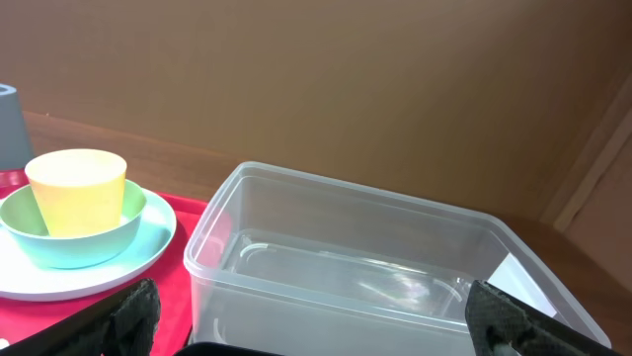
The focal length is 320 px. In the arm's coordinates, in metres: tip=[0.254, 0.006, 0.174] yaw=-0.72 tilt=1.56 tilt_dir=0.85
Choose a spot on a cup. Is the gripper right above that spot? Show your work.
Cup: at (75, 176)
Where the gripper would land: below the picture
Error right in the picture: about -0.196 m
Error up in the picture: about 0.181 m
Picture right, in the arm's axes = (cos(yaw), sin(yaw)) = (cos(-0.72), sin(-0.72)) = (0.752, -0.659)
Picture up, in the arm's axes = (-sin(yaw), cos(yaw)) = (0.659, 0.752)
Move = error right * picture right + error up * picture up = -0.196 * (0.752, -0.659) + 0.181 * (0.659, 0.752) = (-0.028, 0.265) m
Target = tip + move = (0.254, 0.006) + (-0.028, 0.265) = (0.226, 0.271) m
Length of the move = sqrt((-0.028)^2 + 0.265^2) = 0.266 m
Lined up (within 0.02 m)? 0.266 >= 0.02, so no
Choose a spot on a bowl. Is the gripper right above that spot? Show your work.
Bowl: at (60, 252)
Where the gripper would land: below the picture
Error right in the picture: about -0.191 m
Error up in the picture: about 0.148 m
Picture right, in the arm's axes = (cos(yaw), sin(yaw)) = (cos(-0.72), sin(-0.72)) = (0.752, -0.659)
Picture up, in the arm's axes = (-sin(yaw), cos(yaw)) = (0.659, 0.752)
Move = error right * picture right + error up * picture up = -0.191 * (0.752, -0.659) + 0.148 * (0.659, 0.752) = (-0.046, 0.237) m
Target = tip + move = (0.254, 0.006) + (-0.046, 0.237) = (0.208, 0.243) m
Length of the move = sqrt((-0.046)^2 + 0.237^2) = 0.241 m
Lined up (within 0.02 m)? 0.241 >= 0.02, so no
